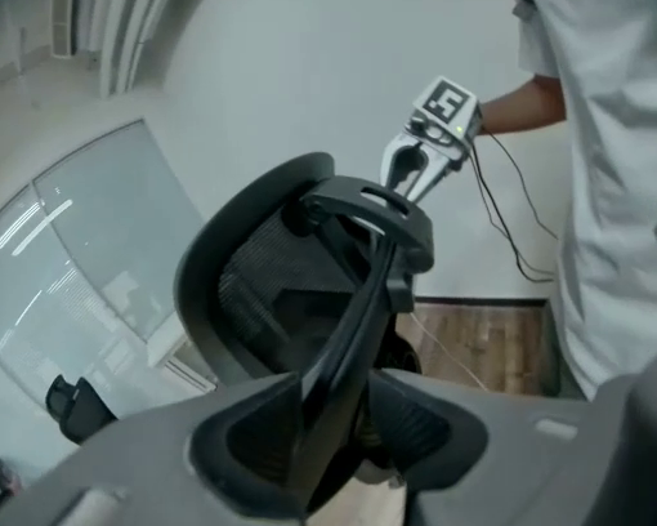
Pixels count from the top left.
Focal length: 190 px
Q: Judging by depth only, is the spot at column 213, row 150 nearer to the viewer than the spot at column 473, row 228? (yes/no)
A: No.
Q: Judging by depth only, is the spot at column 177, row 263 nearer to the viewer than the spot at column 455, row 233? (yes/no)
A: No.
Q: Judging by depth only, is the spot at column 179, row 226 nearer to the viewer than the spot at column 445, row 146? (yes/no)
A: No.
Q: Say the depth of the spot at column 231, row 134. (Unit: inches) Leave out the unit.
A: 45.7
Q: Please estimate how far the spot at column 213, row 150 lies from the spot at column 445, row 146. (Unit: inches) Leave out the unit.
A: 67.4
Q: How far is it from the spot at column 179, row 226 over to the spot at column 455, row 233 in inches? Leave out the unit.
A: 77.5
